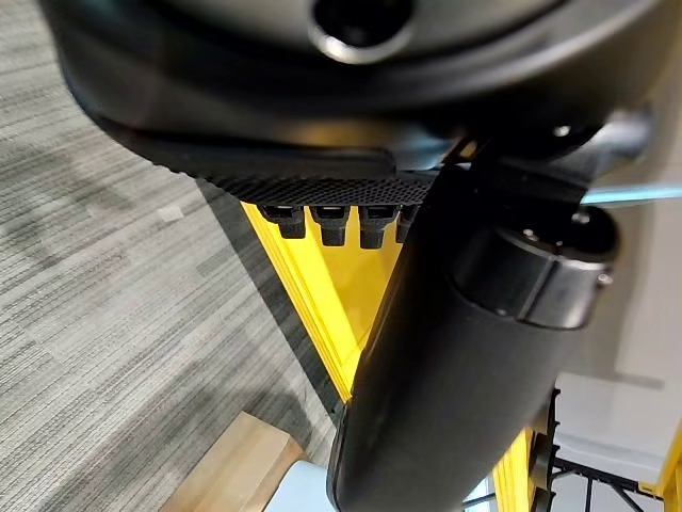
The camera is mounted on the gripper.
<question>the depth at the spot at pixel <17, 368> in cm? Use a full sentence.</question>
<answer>Relative to the camera, the spot at pixel <17, 368> sits at a depth of 49.8 cm.</answer>
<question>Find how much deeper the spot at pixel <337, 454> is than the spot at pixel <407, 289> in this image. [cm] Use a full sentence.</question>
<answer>The spot at pixel <337, 454> sits deeper in the scene than the spot at pixel <407, 289>, by 3.7 cm.</answer>
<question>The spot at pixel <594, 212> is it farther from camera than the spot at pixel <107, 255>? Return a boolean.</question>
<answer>False</answer>
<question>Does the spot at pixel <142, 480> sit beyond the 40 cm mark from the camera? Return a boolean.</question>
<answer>True</answer>
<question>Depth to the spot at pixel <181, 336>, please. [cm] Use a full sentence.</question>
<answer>The distance from the camera to the spot at pixel <181, 336> is 69.4 cm.</answer>
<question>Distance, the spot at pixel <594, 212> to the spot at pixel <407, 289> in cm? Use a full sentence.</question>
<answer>The 3D distance between the spot at pixel <594, 212> and the spot at pixel <407, 289> comes to 3.9 cm.</answer>
